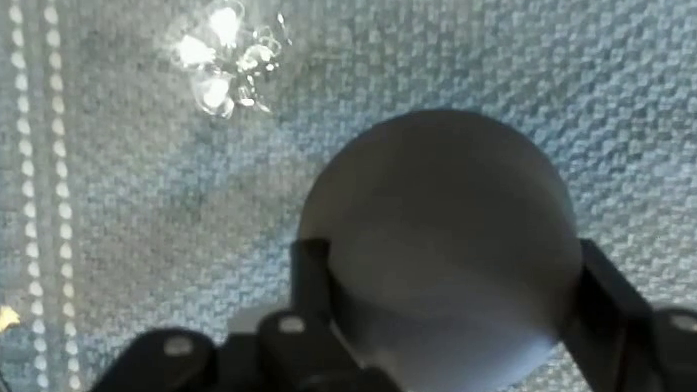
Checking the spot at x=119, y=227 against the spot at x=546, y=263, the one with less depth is the spot at x=546, y=263.
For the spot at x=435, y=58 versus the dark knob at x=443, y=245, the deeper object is the spot at x=435, y=58.
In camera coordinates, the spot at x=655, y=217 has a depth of 20.3 cm.
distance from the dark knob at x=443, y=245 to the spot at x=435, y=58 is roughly 6.1 cm
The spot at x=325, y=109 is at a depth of 18.9 cm.
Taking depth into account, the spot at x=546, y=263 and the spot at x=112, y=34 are 11.7 cm apart.
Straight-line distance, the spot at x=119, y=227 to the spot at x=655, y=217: 14.4 cm.
